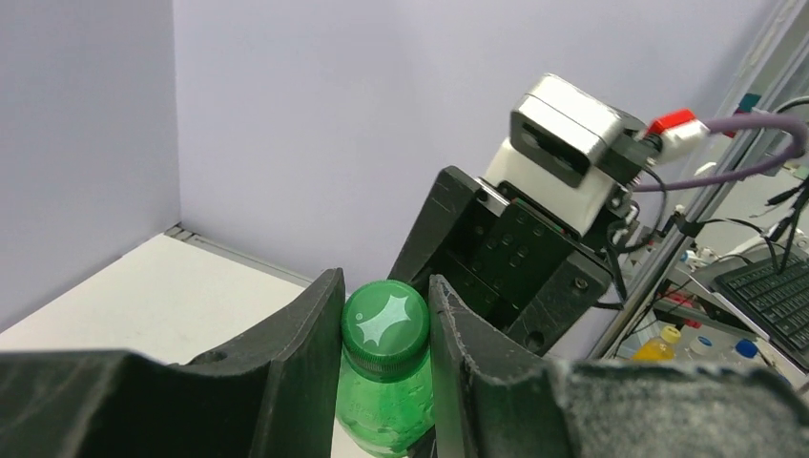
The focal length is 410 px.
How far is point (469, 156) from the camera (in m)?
0.80
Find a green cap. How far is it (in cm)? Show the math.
Pixel: (385, 317)
Edges: (385, 281), (385, 381)
Size in the image = 381 - 281 = 100 px
Actual size ≈ 3.3 cm
Depth = focal length · actual size / size in the image = 410 · 3.3 / 100 = 13.5 cm
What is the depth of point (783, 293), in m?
0.61
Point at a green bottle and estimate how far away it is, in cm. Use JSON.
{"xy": [383, 412], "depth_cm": 15.5}
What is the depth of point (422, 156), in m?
0.82
